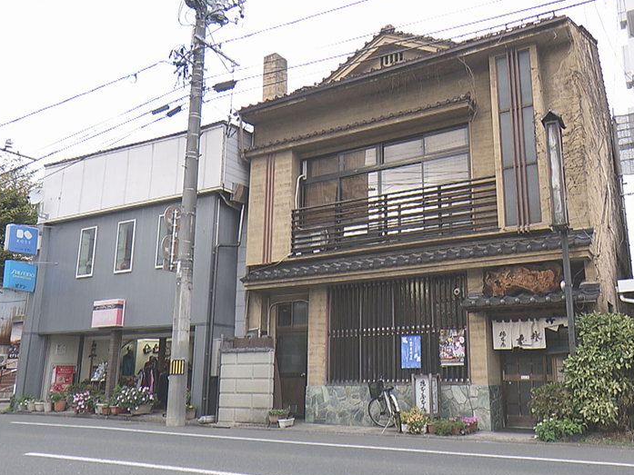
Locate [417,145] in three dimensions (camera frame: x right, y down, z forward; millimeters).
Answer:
(2644, -2423, 15027)

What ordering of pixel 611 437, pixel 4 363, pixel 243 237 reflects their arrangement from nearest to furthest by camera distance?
1. pixel 611 437
2. pixel 243 237
3. pixel 4 363

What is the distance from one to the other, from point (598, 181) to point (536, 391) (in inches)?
222

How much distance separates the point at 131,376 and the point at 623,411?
15.9 m

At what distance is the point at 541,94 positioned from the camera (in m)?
12.6

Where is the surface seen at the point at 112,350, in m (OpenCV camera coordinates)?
(-6.38, 3.54, 18.78)

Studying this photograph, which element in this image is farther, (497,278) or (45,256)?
(45,256)

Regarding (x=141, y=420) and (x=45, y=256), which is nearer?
(x=141, y=420)

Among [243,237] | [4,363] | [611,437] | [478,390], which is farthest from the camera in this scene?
[4,363]

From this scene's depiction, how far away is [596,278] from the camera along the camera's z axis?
11509 millimetres

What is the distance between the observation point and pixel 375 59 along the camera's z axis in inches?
644

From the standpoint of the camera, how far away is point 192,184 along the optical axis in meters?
14.9

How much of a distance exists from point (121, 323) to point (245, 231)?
488cm

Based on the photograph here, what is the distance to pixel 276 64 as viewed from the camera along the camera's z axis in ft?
62.7

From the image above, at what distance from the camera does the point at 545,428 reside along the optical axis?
404 inches

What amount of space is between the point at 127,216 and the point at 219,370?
6.74 m

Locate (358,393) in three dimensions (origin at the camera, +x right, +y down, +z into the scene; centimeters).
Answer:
(103, 381, 1406)

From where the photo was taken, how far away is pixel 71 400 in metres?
19.0

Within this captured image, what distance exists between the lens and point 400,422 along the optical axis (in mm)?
12226

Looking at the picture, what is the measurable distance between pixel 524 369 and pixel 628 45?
21305 mm

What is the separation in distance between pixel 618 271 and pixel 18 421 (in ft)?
51.5

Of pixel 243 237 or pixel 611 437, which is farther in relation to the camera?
pixel 243 237

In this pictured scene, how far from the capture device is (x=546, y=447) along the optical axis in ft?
30.7
